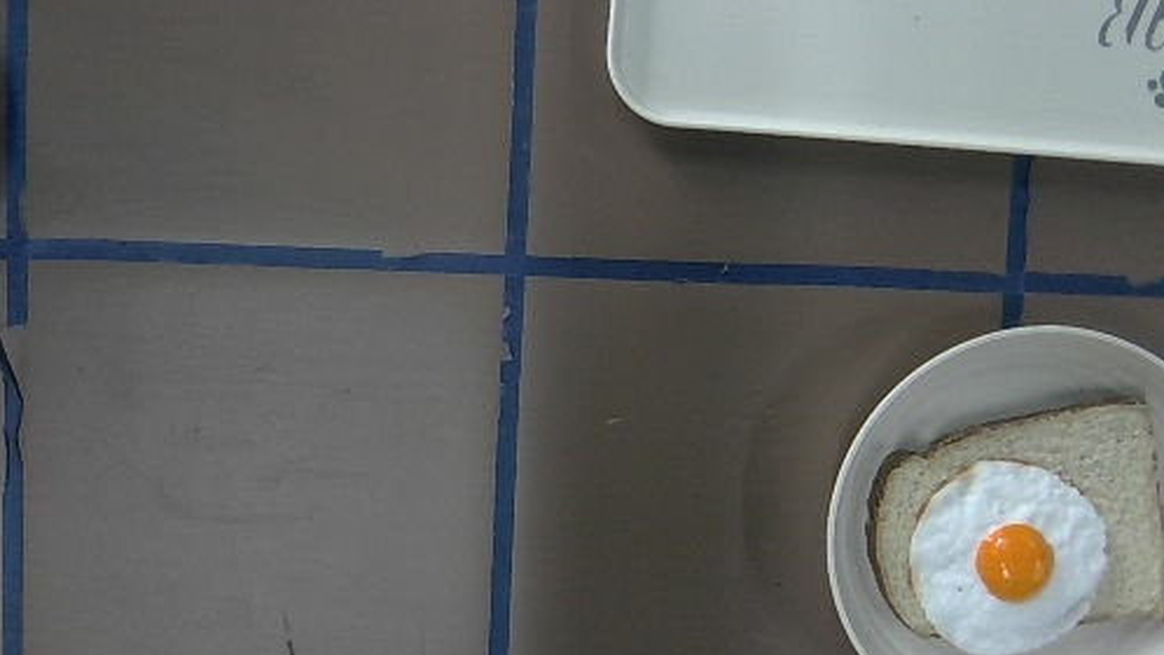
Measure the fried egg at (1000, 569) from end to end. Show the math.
True size ≈ 9.1 cm
Opposite edges: (961, 649), (1049, 473)
Apparent size = √((1049 - 961)² + (649 - 473)²) = 197 px
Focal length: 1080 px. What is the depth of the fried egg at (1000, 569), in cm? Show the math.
Depth = focal length × true size / apparent size = 1080 × 9.1 / 197 = 49.9 cm
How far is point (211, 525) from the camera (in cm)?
53.0
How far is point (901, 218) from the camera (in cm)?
52.0
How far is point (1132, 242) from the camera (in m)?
0.52
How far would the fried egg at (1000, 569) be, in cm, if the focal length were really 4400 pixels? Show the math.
Depth = focal length × true size / apparent size = 4400 × 9.1 / 197 = 203.2 cm
